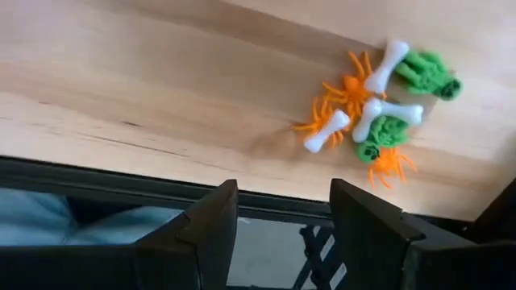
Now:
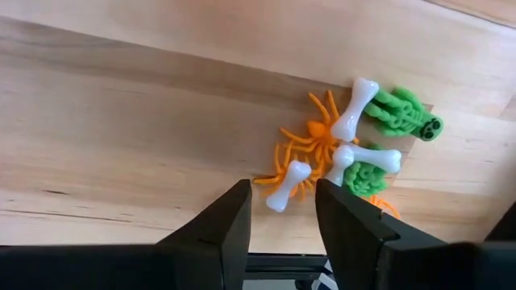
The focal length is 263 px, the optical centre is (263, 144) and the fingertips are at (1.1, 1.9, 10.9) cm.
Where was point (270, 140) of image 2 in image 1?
[310, 91]
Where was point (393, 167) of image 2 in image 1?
[415, 119]
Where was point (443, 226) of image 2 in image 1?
[454, 189]
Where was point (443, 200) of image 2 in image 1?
[456, 162]
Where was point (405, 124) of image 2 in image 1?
[428, 83]
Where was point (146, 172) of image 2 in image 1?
[205, 113]
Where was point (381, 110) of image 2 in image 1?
[409, 69]
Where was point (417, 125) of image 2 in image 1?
[439, 85]
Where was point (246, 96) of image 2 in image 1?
[294, 50]
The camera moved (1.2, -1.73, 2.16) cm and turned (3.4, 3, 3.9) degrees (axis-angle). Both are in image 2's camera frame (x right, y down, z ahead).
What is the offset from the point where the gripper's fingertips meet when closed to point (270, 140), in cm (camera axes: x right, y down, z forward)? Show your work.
In image 1: (310, 91)
Lens distortion: small
With the camera's turn undone = (310, 91) rotated by (-3.4, -3, -3.9) degrees = (292, 105)
Shift in y = 105 - 140 = -35 px
Pixels from centre = 105 - 144 = -39 px
Depth = (focal length * move down - pixels from centre * move ahead) / shift = (263 * (-1.73) - (-39) * 2.16) / (-35) = (-454.99 - (-84.24)) / (-35) = -370.75 / (-35) = 10.6 cm
Right of the camera = (x - centre x) * depth / focal length = (270 - 263) * 10.6 / 263 = 0.3 cm
Down from the camera = (y - centre y) * depth / focal length = (140 - 144) * 10.6 / 263 = -0.2 cm
From the fingertips = (right, down, depth) - fingertips = (0.3, -0.2, 10.6) - (1.1, 1.9, 10.9) = (-0.8, -2.1, -0.3) cm
Is that point where the fingertips would close? no
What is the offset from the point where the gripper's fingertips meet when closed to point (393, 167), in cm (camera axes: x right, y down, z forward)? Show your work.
In image 1: (415, 119)
Lens distortion: small
With the camera's turn undone = (415, 119) rotated by (-3.4, -3, -3.9) degrees = (395, 126)
Shift in y = 126 - 167 = -41 px
Pixels from centre = 126 - 144 = -18 px
Depth = (focal length * move down - pixels from centre * move ahead) / shift = (263 * (-1.73) - (-18) * 2.16) / (-41) = (-454.99 - (-38.88)) / (-41) = -416.11 / (-41) = 10.1 cm
Right of the camera = (x - centre x) * depth / focal length = (393 - 263) * 10.1 / 263 = 5.0 cm
Down from the camera = (y - centre y) * depth / focal length = (167 - 144) * 10.1 / 263 = 0.9 cm
From the fingertips = (right, down, depth) - fingertips = (5.0, 0.9, 10.1) - (1.1, 1.9, 10.9) = (3.9, -1.0, -0.8) cm
Is that point where the fingertips would close? maybe
